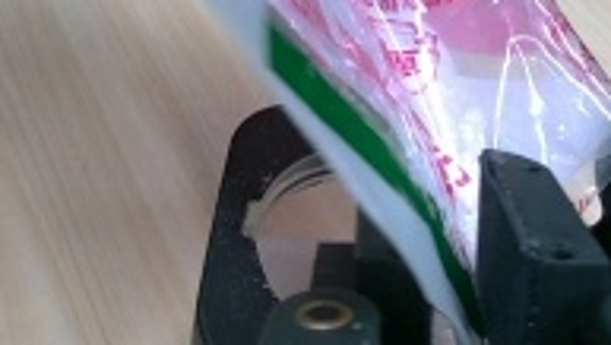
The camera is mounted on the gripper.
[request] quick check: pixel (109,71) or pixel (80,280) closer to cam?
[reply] pixel (80,280)
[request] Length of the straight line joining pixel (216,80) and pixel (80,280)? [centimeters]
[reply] 10.4 cm
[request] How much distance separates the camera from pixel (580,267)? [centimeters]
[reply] 7.0 cm
